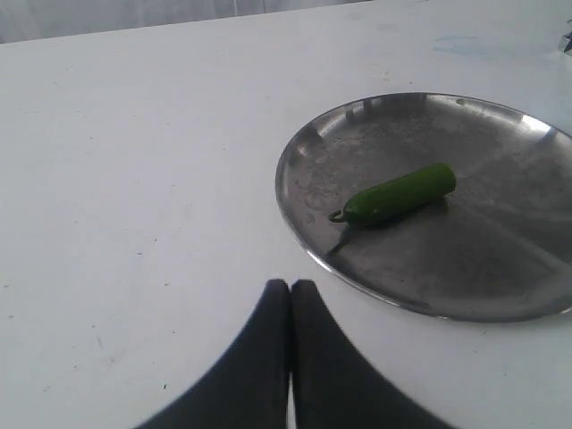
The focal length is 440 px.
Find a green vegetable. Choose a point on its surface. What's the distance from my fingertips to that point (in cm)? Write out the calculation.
Where the fingertips would meet: at (290, 311), depth: about 12.0 cm
Green vegetable: at (399, 193), depth: about 30.8 cm
Ahead = object depth - fingertip depth = 30.8 - 12.0 = 18.8 cm
Right of the fingertips: about 7.9 cm
Down from the fingertips: about -3.3 cm
Distance = sqrt(ahead^2 + right^2 + down^2) = sqrt(18.8^2 + 7.9^2 + (-3.3)^2) = 20.7 cm
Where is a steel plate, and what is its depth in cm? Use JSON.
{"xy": [500, 278], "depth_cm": 27.5}
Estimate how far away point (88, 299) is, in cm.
27.4
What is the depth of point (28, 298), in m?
0.276
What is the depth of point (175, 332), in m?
0.255
